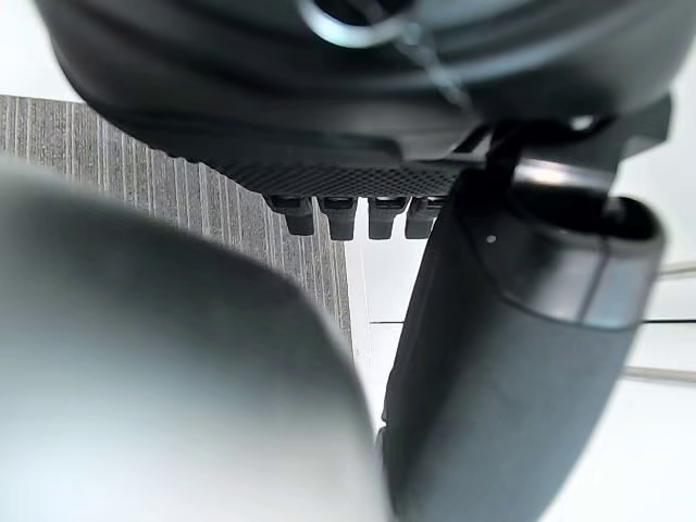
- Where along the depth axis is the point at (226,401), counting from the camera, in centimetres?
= 13.1
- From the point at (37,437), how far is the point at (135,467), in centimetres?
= 2.9
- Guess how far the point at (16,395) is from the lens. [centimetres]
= 10.0
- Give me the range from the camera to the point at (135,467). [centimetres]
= 10.3
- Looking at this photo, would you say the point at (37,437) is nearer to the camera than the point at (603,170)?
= nope
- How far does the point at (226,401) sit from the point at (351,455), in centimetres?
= 5.8
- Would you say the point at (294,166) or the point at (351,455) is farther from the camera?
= point at (351,455)
